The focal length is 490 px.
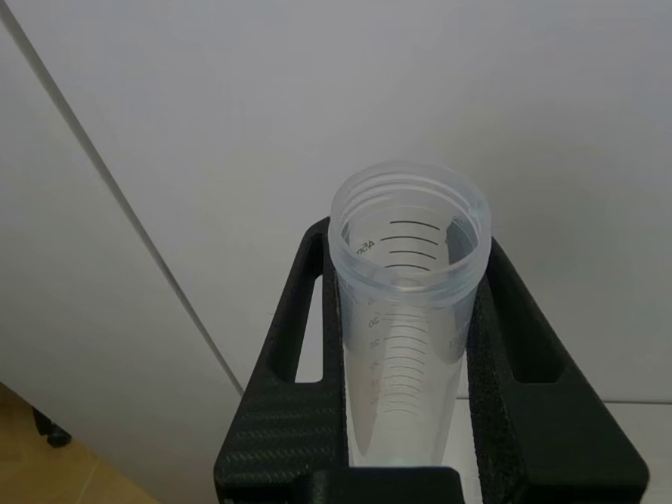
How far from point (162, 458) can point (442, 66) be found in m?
0.77

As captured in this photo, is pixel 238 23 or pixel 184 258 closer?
pixel 238 23

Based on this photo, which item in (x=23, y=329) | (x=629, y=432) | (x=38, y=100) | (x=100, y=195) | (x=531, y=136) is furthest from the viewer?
(x=23, y=329)

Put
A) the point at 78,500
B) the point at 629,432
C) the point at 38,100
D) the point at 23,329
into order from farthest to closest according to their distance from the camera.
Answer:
the point at 78,500, the point at 23,329, the point at 629,432, the point at 38,100

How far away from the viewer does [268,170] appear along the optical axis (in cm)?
28.4

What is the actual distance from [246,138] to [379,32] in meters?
0.09

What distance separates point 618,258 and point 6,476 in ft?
5.33

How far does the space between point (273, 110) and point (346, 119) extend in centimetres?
3.8

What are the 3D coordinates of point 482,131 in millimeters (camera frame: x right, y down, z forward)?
(75, -62, 246)

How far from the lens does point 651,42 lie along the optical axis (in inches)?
8.00

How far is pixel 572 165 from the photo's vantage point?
0.25 m

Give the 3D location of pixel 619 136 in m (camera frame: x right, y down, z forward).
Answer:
(0.143, -0.058, 0.238)

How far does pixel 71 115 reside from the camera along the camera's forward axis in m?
0.28

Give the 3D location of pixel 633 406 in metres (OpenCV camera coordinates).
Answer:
(0.262, 0.136, 0.417)

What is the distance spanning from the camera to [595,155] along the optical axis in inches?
9.75

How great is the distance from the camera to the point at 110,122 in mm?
274

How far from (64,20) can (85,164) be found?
0.09 m

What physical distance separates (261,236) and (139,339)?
0.22 m

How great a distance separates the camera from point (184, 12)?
0.728 feet

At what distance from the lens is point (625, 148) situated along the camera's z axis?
9.54 inches

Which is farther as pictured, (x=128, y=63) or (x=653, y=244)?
(x=653, y=244)

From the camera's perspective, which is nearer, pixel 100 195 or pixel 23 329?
pixel 100 195

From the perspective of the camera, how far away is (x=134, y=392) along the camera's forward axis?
59.2cm
